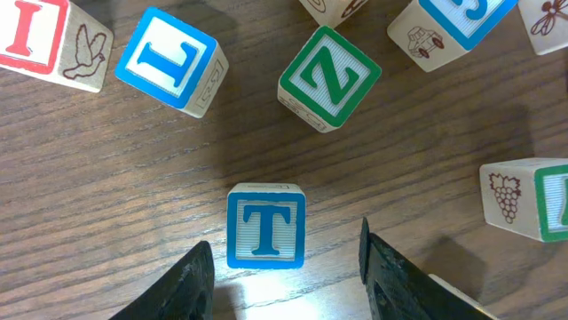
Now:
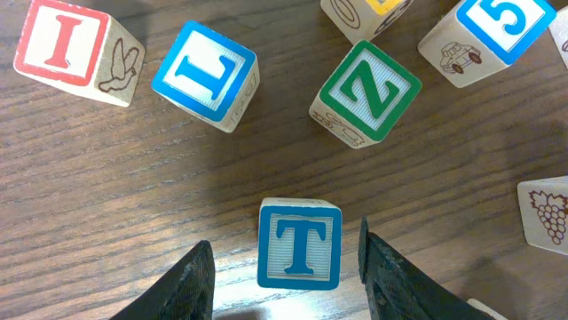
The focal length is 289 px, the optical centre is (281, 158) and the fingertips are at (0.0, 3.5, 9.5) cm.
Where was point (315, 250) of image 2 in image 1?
[280, 233]
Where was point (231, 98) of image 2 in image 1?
[193, 85]
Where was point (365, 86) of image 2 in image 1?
[325, 73]
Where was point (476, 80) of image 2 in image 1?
[441, 65]
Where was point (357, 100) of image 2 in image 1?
[317, 87]
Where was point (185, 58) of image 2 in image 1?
[147, 45]
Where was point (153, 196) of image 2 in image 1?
[127, 179]
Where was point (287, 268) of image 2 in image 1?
[255, 250]
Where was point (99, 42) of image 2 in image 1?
[60, 29]
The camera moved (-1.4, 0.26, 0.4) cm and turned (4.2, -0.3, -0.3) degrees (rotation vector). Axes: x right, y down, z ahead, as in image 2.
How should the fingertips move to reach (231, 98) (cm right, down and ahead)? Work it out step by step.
In image 1: (193, 85)
Lens distortion: small
With the camera's turn undone = (193, 85) rotated by (-4.2, 0.3, 0.3) degrees = (196, 107)
Shift in x = 196 − 231 = -35 px
Pixels from centre = 196 − 281 = -85 px
Depth = (focal length × move right − pixels from centre × move ahead) / shift = (289 × (-1.4) − (-85) × 0.4) / (-35) = (-404.6 − (-34)) / (-35) = -370.6 / (-35) = 10.6 cm
Right of the camera = (x − centre x) × depth / focal length = (231 − 281) × 10.6 / 289 = -1.8 cm
Down from the camera = (y − centre y) × depth / focal length = (98 − 158) × 10.6 / 289 = -2.2 cm
Offset = (right, down, depth) − fingertips = (-1.8, -2.2, 10.6) − (0.0, 3.5, 9.5) = (-1.8, -5.7, 1.1) cm
If I closed now, would that point be between the fingertips? no
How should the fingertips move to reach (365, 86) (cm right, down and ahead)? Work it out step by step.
In image 1: (325, 73)
Lens distortion: small
With the camera's turn undone = (325, 73) rotated by (-4.2, 0.3, 0.3) degrees = (326, 96)
Shift in x = 326 − 365 = -39 px
Pixels from centre = 326 − 281 = 45 px
Depth = (focal length × move right − pixels from centre × move ahead) / shift = (289 × (-1.4) − 45 × 0.4) / (-39) = (-404.6 − 18) / (-39) = -422.6 / (-39) = 10.8 cm
Right of the camera = (x − centre x) × depth / focal length = (365 − 281) × 10.8 / 289 = 3.1 cm
Down from the camera = (y − centre y) × depth / focal length = (86 − 158) × 10.8 / 289 = -2.7 cm
Offset = (right, down, depth) − fingertips = (3.1, -2.7, 10.8) − (0.0, 3.5, 9.5) = (3.1, -6.2, 1.3) cm
If I closed now, would that point be between the fingertips? no
